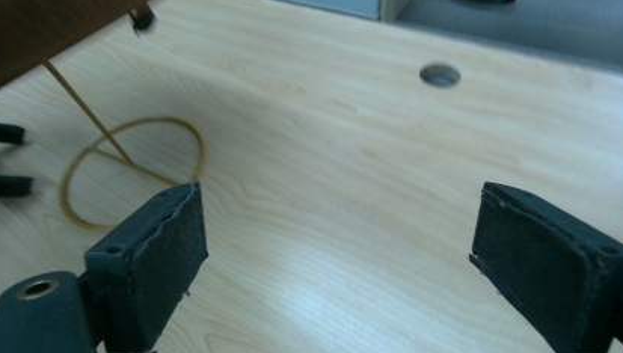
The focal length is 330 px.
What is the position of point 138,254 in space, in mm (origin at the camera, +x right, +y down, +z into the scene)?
(-33, 15, 61)

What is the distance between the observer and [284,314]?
0.255 metres

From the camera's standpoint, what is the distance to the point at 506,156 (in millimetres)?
320

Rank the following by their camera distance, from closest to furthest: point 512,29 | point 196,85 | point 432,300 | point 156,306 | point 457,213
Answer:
point 156,306 < point 432,300 < point 457,213 < point 196,85 < point 512,29

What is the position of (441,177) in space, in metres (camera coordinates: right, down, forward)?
(0.124, 0.001, 0.313)

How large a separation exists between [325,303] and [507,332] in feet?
0.434

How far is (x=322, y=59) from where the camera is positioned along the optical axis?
44.4cm

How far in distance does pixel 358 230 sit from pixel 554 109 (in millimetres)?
253

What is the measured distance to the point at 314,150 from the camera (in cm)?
34.9

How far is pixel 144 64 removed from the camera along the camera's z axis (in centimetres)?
48.2

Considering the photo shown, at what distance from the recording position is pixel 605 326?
60 millimetres

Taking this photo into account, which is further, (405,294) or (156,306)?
(405,294)

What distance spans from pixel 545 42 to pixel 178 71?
151.8 cm

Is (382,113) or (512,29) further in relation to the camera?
(512,29)

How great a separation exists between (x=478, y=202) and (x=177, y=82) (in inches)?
15.68

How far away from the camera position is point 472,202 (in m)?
0.295

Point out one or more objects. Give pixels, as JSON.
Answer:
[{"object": "brim", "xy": [46, 26]}]

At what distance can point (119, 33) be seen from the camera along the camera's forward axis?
0.542 m
